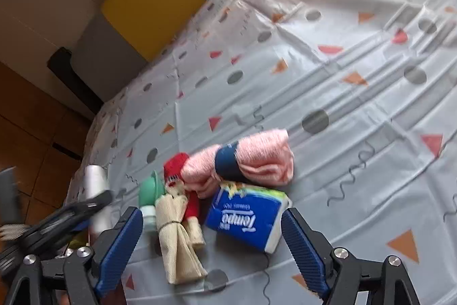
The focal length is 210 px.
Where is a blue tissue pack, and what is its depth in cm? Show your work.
Pixel: (246, 217)
Endpoints: (239, 240), (257, 186)
Span in the image = sqrt((257 - 239)**2 + (240 - 186)**2) = 57 px
Real span ~ 5.1 cm
Distance = focal length * real span / span in the image = 210 * 5.1 / 57 = 18.8 cm
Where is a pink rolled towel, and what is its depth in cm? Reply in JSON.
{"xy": [246, 160], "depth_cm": 19.0}
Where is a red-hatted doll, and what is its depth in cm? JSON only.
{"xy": [179, 183], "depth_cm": 25.0}
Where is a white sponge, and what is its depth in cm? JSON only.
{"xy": [96, 183], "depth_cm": 23.5}
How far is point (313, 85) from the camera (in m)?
0.216
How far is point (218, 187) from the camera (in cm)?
21.1
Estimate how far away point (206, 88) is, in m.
0.361
